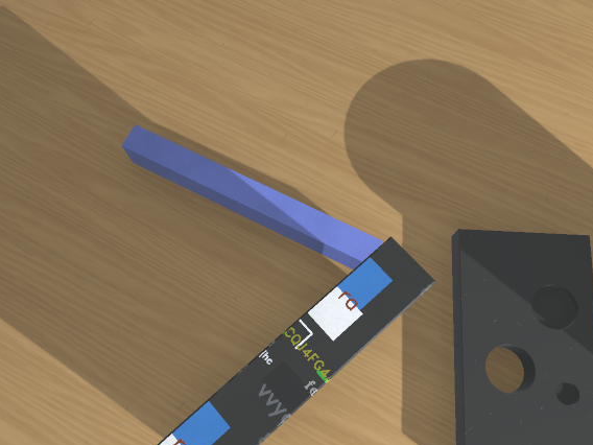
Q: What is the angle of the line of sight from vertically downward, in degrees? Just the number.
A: 18
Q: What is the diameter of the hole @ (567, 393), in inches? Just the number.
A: 0.5
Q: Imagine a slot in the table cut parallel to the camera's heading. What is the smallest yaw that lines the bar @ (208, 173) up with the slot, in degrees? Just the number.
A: 63
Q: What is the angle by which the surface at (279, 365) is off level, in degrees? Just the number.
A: 0
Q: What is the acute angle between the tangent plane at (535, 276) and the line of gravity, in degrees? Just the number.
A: 90
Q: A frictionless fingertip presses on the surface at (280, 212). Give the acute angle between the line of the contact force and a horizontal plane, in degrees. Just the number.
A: 90
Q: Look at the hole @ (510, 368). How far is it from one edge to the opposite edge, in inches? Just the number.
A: 1.0
